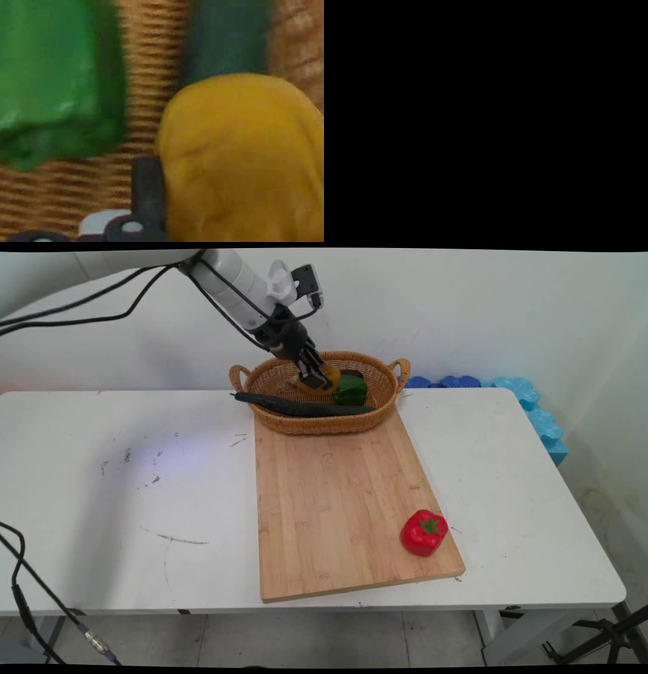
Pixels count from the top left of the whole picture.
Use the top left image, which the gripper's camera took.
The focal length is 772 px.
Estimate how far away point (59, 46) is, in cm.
30.1
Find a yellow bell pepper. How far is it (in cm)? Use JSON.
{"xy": [261, 192], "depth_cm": 17.0}
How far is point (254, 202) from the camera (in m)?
0.17
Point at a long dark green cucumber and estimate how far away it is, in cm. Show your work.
Position in the image: (230, 5)
Edge pixels: (191, 5), (270, 15)
Size in pixels = √((270 − 191)² + (15 − 5)²) = 80 px
Physical size ≈ 3.3 cm
Depth = focal length × physical size ÷ size in pixels = 772 × 3.3 ÷ 80 = 31.8 cm
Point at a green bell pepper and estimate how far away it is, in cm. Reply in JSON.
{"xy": [37, 65], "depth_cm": 30.0}
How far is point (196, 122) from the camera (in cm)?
18.4
